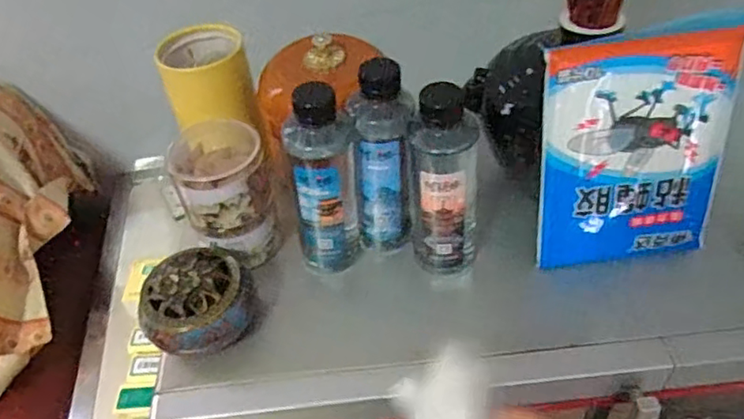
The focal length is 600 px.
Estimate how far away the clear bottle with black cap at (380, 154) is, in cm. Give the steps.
Edges: (380, 57), (380, 251)
Actual span ≈ 16.2 cm
Apparent span = 251 - 57 = 194 px
Depth = focal length × actual span / apparent span = 600 × 16.2 / 194 = 50.1 cm
